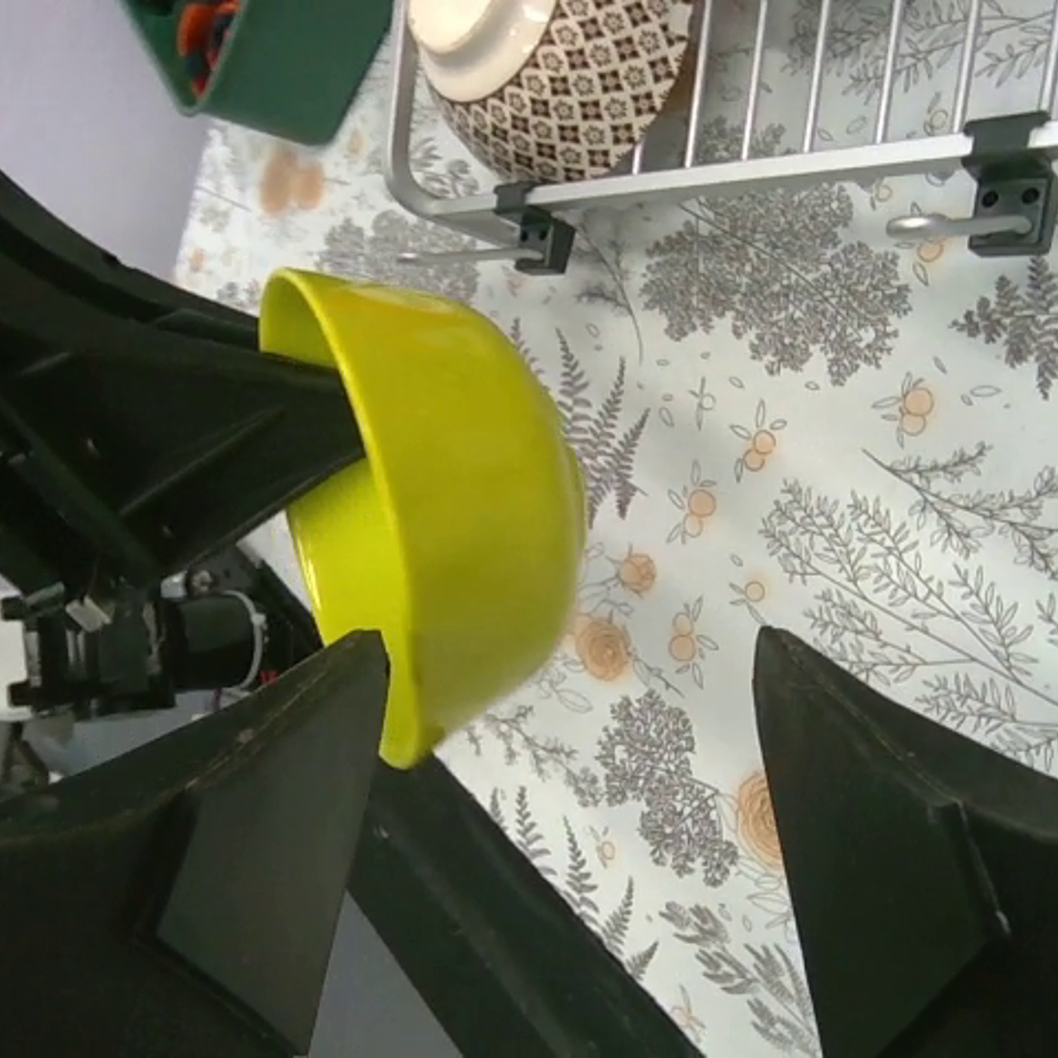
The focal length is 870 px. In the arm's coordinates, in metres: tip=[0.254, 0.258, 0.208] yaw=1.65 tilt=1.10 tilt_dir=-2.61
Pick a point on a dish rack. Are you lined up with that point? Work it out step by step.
Dish rack: at (1008, 153)
Spot straight below the gripper: (941, 618)
Offset right in the picture ≈ 0.043 m
Offset up in the picture ≈ 0.122 m
Picture right, in the arm's axes = (cos(yaw), sin(yaw)) = (cos(1.65), sin(1.65)) = (-0.079, 0.997)
Picture up, in the arm's axes = (-sin(yaw), cos(yaw)) = (-0.997, -0.079)
Move = offset right × picture right + offset up × picture up = 0.043 × (-0.079, 0.997) + 0.122 × (-0.997, -0.079) = (-0.125, 0.033) m
Goal = tip + move = (0.254, 0.258) + (-0.125, 0.033) = (0.129, 0.291) m
Distance to move = √((-0.125)² + 0.033²) = 0.129 m
Lined up (within 0.02 m)? 0.129 ≥ 0.02, so no
